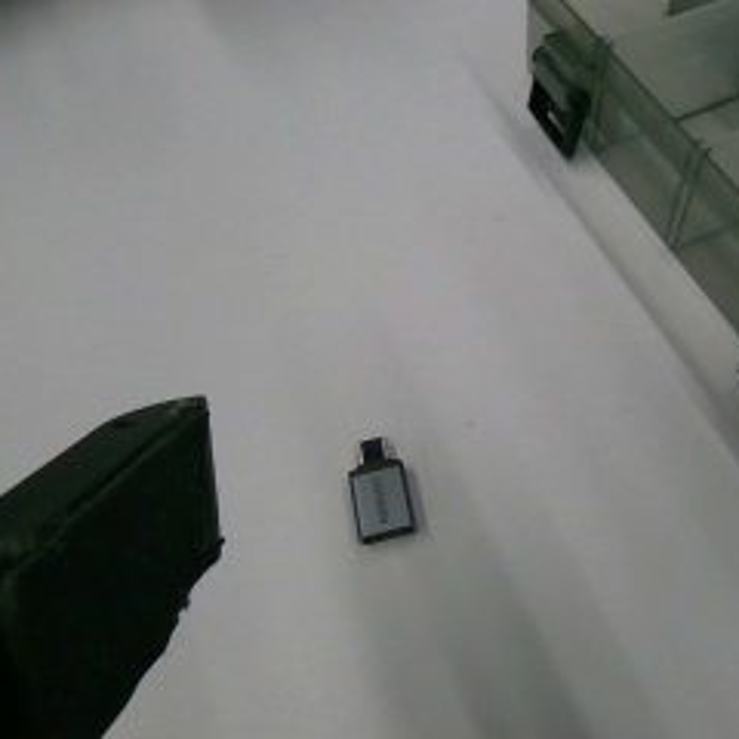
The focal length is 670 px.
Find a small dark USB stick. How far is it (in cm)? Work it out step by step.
Pixel: (380, 494)
Edge pixels: (353, 495), (404, 485)
Span in the image = √((404 − 353)² + (495 − 485)²) = 52 px
Actual span ≈ 1.3 cm
Depth = focal length × actual span ÷ span in the image = 670 × 1.3 ÷ 52 = 16.8 cm
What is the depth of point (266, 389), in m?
0.192
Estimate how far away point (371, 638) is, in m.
0.158
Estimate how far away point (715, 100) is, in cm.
23.2
